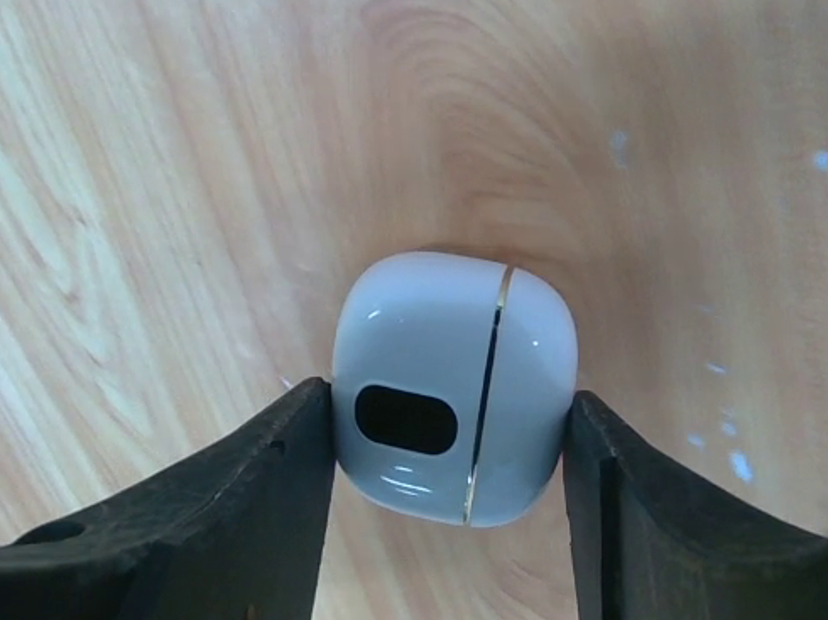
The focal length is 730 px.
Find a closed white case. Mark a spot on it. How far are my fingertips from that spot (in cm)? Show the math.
Where the fingertips would meet: pixel (448, 399), depth ≈ 14.9 cm
Closed white case: pixel (453, 367), depth ≈ 12.7 cm
Ahead = object depth − fingertip depth = 12.7 − 14.9 = -2.2 cm
Right of the fingertips ≈ 0.2 cm
Down from the fingertips ≈ -0.8 cm
Straight-line distance = √(ahead² + right² + down²) = √((-2.2)² + 0.2² + (-0.8)²) = 2.3 cm
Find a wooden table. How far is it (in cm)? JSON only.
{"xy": [107, 114], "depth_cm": 13.9}
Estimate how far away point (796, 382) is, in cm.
15.8
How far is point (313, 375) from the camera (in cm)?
16.0
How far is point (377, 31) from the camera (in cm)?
13.3
